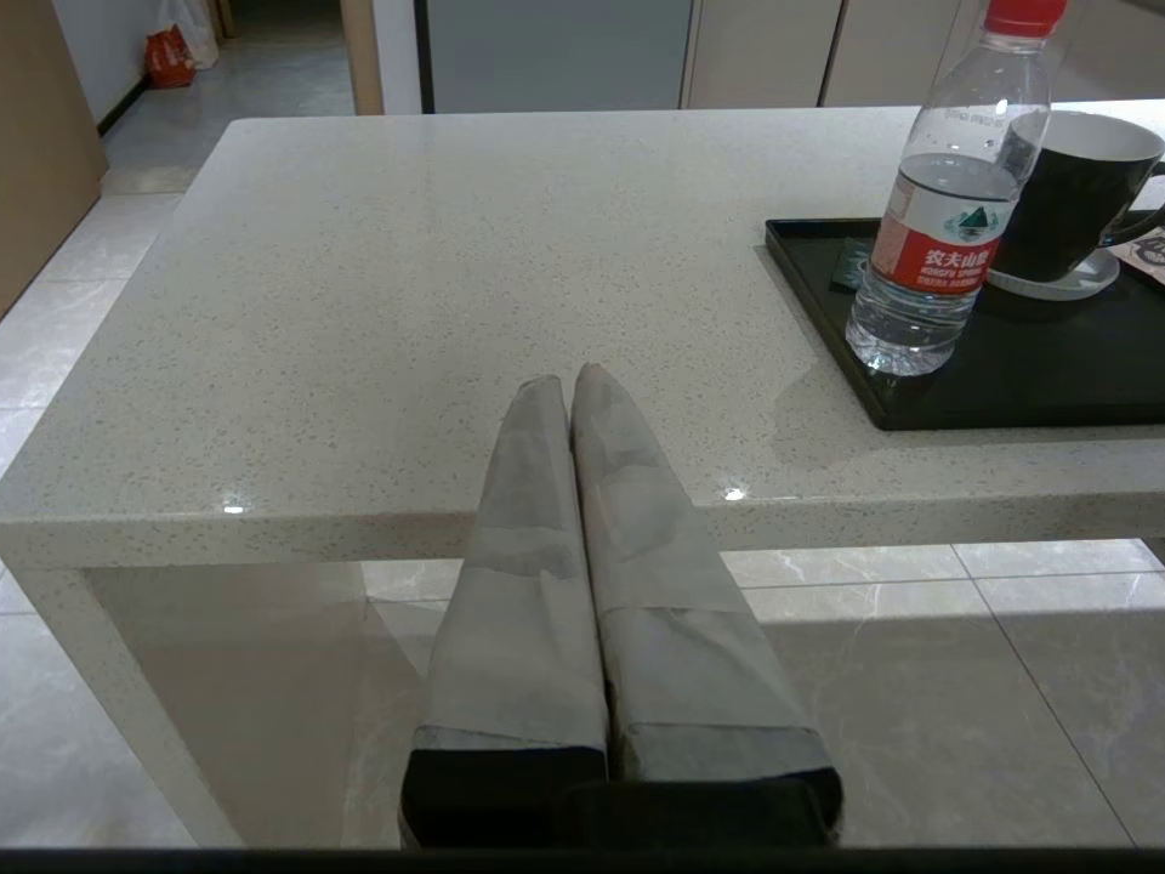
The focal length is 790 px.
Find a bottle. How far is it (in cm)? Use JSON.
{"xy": [976, 135], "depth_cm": 41.5}
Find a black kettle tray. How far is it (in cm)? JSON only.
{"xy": [1132, 356], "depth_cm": 52.5}
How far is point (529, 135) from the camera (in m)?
0.84
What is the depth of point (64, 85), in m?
2.80
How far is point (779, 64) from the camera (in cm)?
206.9
